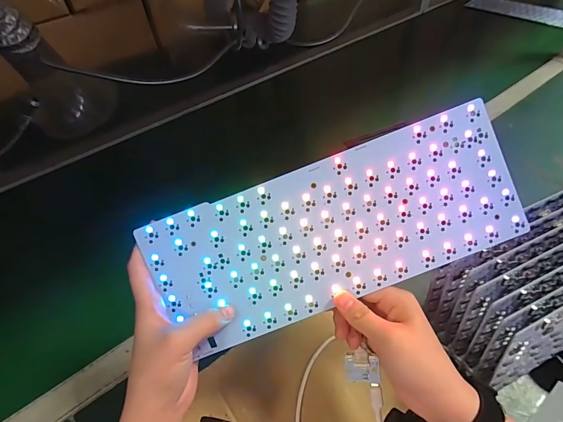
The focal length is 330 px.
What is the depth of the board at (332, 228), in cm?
28.3
